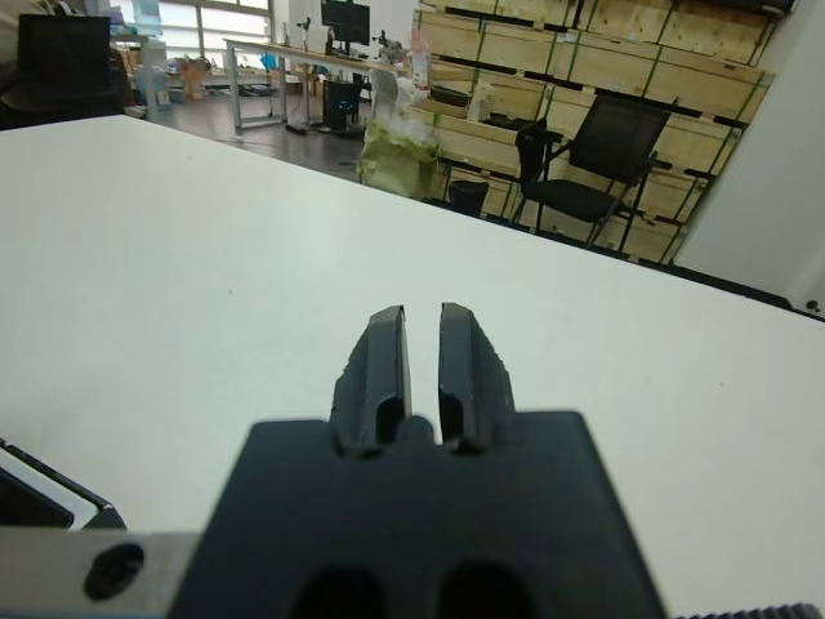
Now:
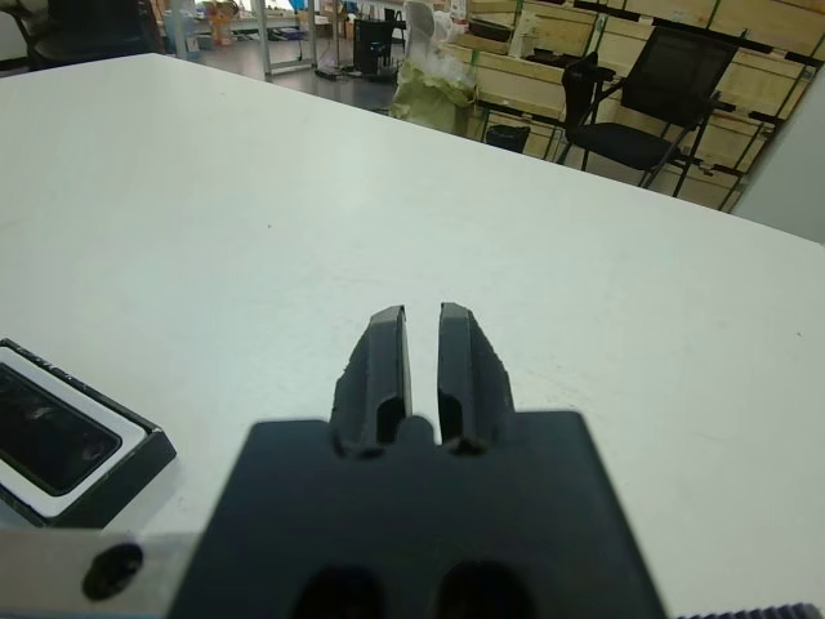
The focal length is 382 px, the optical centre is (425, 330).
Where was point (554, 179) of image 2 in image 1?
[505, 241]
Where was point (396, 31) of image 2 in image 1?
[363, 92]
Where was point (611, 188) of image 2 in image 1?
[556, 249]
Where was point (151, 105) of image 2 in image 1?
[119, 167]
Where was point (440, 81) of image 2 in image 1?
[404, 141]
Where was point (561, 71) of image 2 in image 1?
[515, 134]
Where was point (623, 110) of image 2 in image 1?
[571, 168]
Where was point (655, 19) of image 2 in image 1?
[596, 89]
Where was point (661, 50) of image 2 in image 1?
[603, 117]
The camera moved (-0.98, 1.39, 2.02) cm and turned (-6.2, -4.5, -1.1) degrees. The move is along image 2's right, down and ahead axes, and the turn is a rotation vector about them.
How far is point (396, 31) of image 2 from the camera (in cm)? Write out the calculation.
Match in image 1: (363, 92)
Lens distortion: small
With the camera's turn undone = (363, 92) rotated by (6.2, 4.5, 1.1) degrees = (395, 32)
Parallax in x = 395 - 396 = -1 px, too small to triangulate
Depth by eye ≈ 421.2 cm
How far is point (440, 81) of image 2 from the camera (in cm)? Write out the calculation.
Match in image 1: (404, 141)
Lens distortion: small
With the camera's turn undone = (404, 141) rotated by (6.2, 4.5, 1.1) degrees = (438, 86)
Parallax in y = 86 - 81 = 5 px, too small to triangulate
Depth by eye ≈ 227.6 cm
